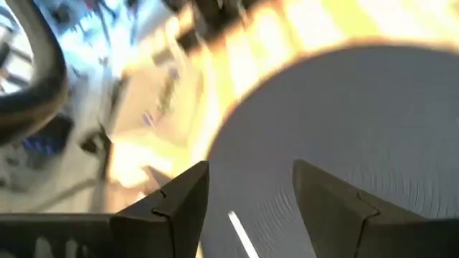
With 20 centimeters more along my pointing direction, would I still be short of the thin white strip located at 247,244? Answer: No.
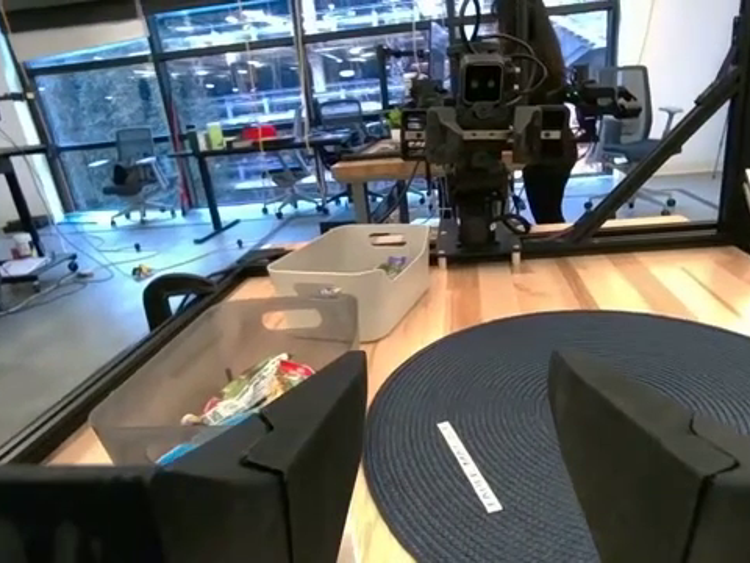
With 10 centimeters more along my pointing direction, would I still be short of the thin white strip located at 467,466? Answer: Yes.
